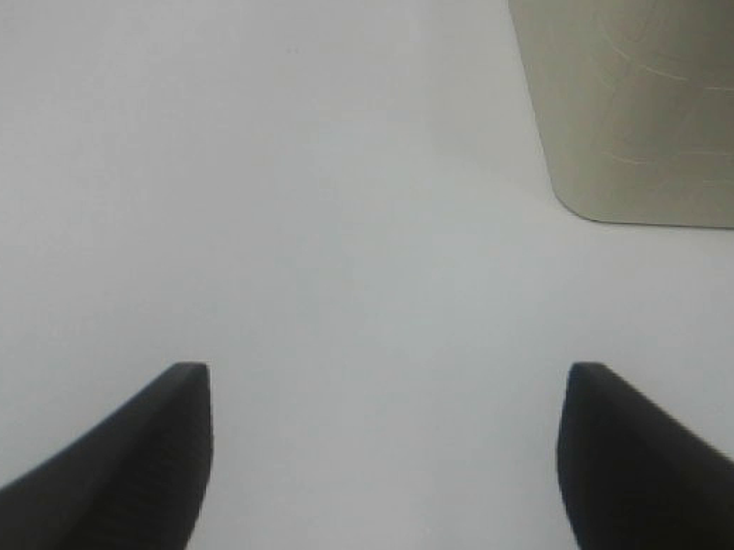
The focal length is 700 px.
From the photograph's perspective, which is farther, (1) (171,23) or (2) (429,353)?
(1) (171,23)

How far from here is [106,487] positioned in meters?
0.08

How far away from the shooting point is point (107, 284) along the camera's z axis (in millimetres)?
428

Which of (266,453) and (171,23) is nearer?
(266,453)

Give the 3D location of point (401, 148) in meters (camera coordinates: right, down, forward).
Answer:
(0.026, -0.093, 0.517)

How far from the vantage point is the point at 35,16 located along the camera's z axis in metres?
0.57

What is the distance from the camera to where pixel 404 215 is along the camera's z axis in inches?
18.84

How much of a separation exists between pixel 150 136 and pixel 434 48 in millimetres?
247

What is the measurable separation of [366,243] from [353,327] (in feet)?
0.21

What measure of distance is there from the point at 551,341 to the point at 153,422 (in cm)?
36.1

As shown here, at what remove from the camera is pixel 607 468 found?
10.1 cm

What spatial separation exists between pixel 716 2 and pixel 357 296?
250 mm

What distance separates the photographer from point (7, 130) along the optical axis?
1.623 ft

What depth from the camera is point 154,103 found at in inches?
20.56

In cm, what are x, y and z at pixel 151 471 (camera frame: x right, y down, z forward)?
(-2.8, 2.5, 9.4)

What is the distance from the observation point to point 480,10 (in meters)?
0.63

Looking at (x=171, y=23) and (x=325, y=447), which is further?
(x=171, y=23)

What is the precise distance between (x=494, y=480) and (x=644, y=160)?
21.6cm

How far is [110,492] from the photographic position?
0.08 meters

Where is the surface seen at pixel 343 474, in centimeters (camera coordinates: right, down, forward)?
(-1.2, 10.2, 37.2)

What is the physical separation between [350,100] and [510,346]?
23.6 centimetres
